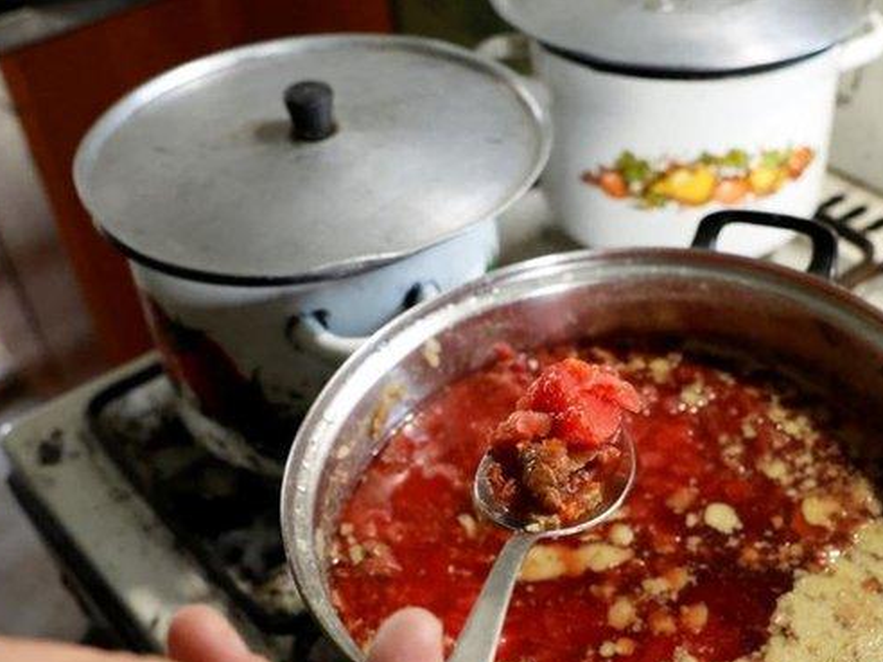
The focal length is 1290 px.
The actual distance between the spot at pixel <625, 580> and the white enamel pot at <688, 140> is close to 0.268 m.
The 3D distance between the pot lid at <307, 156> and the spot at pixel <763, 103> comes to 0.246 m.
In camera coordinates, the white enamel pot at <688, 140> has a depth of 0.709 m.
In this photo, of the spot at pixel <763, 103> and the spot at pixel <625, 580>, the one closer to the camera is the spot at pixel <625, 580>.
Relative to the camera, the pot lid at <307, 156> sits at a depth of 0.633 m.
